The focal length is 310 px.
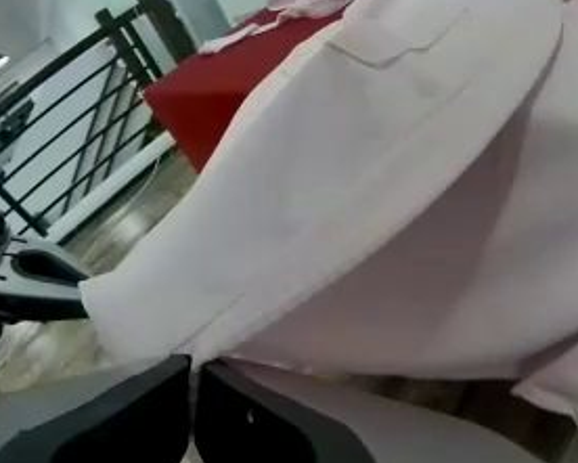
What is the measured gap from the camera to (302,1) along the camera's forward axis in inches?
21.05

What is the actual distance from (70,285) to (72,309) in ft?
0.077

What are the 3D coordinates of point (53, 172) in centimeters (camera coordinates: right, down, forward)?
(-169.3, -41.9, 184.1)

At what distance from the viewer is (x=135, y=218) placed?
1.718 meters

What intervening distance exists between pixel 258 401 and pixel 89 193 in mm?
2389

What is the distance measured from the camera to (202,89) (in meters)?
0.393

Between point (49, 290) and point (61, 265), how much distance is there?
0.045m

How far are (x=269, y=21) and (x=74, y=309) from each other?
569 millimetres

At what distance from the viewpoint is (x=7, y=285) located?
18.5cm

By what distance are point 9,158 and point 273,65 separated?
2378mm

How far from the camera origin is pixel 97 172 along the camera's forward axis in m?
2.080

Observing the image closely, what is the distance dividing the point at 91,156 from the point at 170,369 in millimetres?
2534

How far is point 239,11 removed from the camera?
851mm

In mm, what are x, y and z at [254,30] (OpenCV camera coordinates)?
(-44, -354, 497)

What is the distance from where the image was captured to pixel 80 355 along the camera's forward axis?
111.2cm

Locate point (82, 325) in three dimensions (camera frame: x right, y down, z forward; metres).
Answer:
(-0.923, 0.465, 1.227)

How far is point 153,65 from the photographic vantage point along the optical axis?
1.994 meters

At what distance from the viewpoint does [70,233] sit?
1845mm
